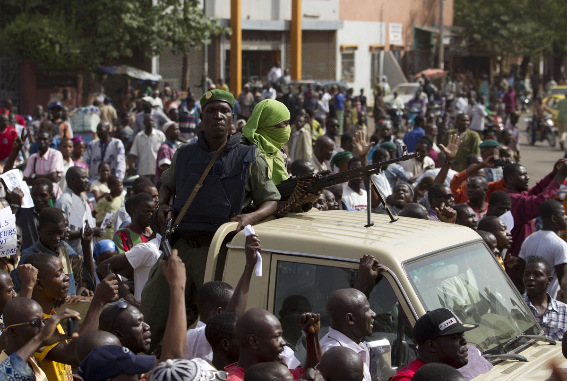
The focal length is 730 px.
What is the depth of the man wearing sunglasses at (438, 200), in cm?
735.5
